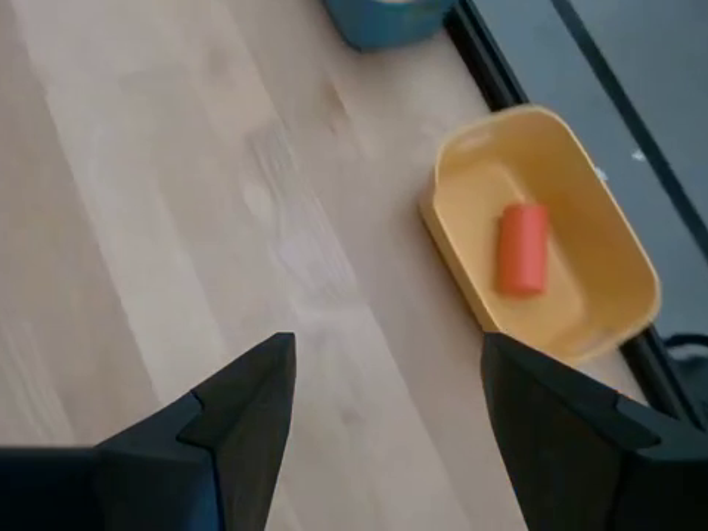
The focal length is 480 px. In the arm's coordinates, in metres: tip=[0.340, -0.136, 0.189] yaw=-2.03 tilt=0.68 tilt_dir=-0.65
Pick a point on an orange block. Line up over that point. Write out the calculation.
Orange block: pixel (522, 248)
Where the gripper would land: (313, 393)
Error right in the image ≈ 0.134 m
Error up in the image ≈ 0.092 m
Image right, in the arm's axes = (cos(yaw), sin(yaw)) = (cos(-2.03), sin(-2.03)) = (-0.443, -0.896)
Image up, in the arm's axes = (-sin(yaw), cos(yaw)) = (0.896, -0.443)
Move = error right × image right + error up × image up = 0.134 × (-0.443, -0.896) + 0.092 × (0.896, -0.443) = (0.023, -0.161) m
Target = tip + move = (0.340, -0.136) + (0.023, -0.161) = (0.363, -0.297) m
Distance to move = √(0.023² + (-0.161)²) = 0.163 m
Already lined up (within 0.02 m)? 0.163 ≥ 0.02, so no
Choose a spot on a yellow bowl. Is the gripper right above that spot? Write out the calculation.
Yellow bowl: pixel (606, 295)
Where the gripper would land: (313, 393)
Error right in the image ≈ 0.194 m
Error up in the image ≈ 0.064 m
Image right, in the arm's axes = (cos(yaw), sin(yaw)) = (cos(-2.03), sin(-2.03)) = (-0.443, -0.896)
Image up, in the arm's axes = (-sin(yaw), cos(yaw)) = (0.896, -0.443)
Move = error right × image right + error up × image up = 0.194 × (-0.443, -0.896) + 0.064 × (0.896, -0.443) = (-0.029, -0.202) m
Target = tip + move = (0.340, -0.136) + (-0.029, -0.202) = (0.311, -0.338) m
Distance to move = √((-0.029)² + (-0.202)²) = 0.204 m
Lined up (within 0.02 m)? 0.204 ≥ 0.02, so no
